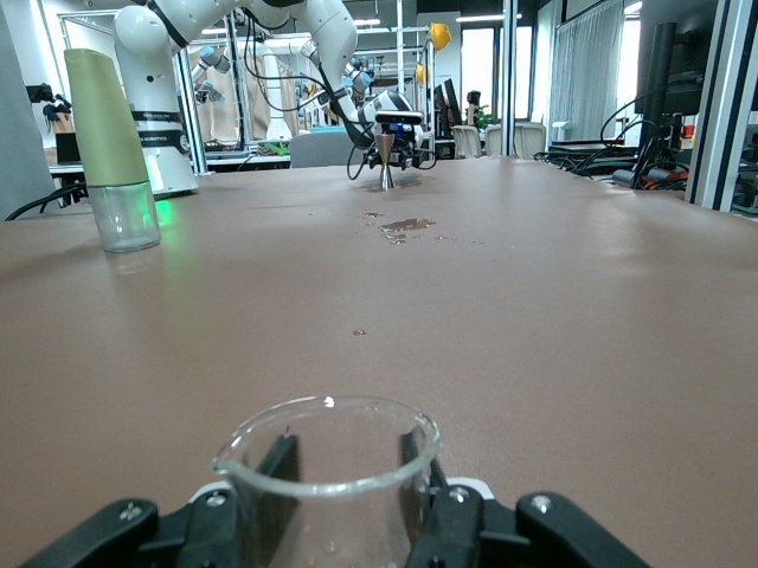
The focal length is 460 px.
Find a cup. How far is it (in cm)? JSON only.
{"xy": [327, 472], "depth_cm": 15.5}
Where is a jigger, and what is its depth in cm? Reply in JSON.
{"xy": [385, 141], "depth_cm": 104.4}
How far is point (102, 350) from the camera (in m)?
0.314
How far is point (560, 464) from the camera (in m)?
0.189
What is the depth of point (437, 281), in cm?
41.6
